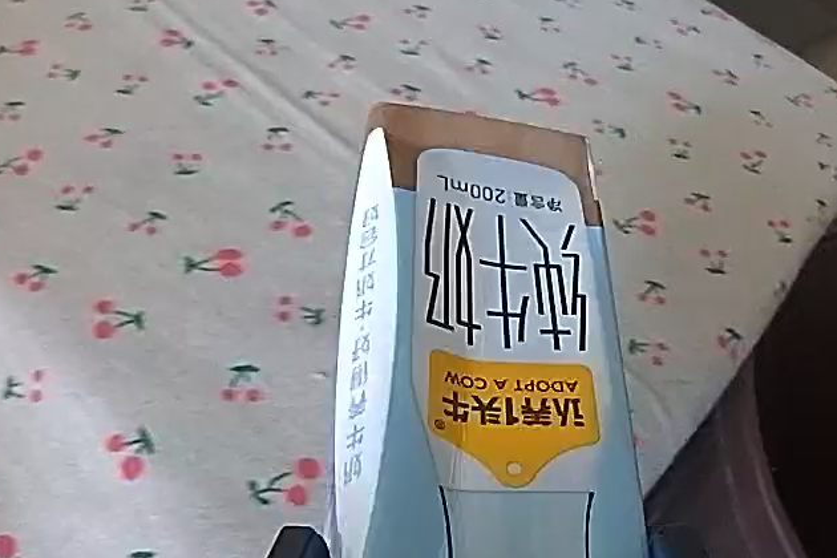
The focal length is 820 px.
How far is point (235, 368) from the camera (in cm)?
21.2
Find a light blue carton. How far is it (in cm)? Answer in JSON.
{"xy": [490, 554], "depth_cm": 10.9}
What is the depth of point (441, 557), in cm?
10.7
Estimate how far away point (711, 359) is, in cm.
25.1
